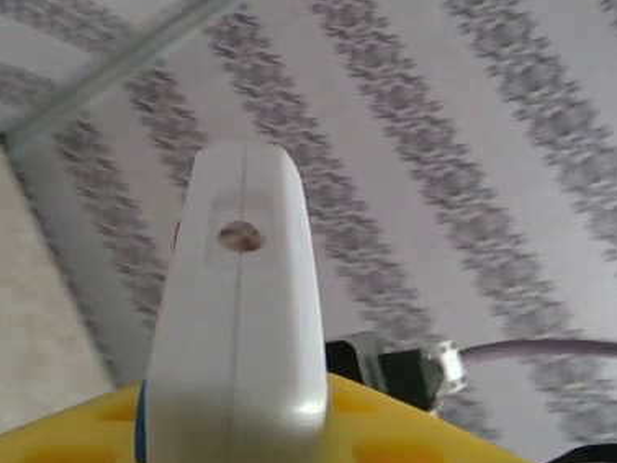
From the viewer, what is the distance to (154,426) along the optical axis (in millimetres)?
53

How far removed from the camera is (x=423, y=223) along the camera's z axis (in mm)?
786

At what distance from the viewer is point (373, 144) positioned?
31.11 inches

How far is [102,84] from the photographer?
0.84 metres

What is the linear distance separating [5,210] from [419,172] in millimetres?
508

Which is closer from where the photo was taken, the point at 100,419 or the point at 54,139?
the point at 100,419

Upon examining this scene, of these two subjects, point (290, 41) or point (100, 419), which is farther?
point (290, 41)

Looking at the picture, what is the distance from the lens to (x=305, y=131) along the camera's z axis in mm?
805

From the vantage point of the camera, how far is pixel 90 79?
0.84 m

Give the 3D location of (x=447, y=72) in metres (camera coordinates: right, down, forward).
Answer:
(0.162, -0.187, 0.769)

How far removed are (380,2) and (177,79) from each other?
277 mm

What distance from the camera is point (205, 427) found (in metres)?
0.05

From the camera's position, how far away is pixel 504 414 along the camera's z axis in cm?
77.6

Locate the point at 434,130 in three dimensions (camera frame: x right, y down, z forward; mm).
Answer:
(146, -120, 776)

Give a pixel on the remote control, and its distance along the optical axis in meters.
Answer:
(234, 318), 0.060 meters

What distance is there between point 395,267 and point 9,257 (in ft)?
1.50

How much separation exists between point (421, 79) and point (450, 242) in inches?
7.70

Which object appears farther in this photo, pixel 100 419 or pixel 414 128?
pixel 414 128
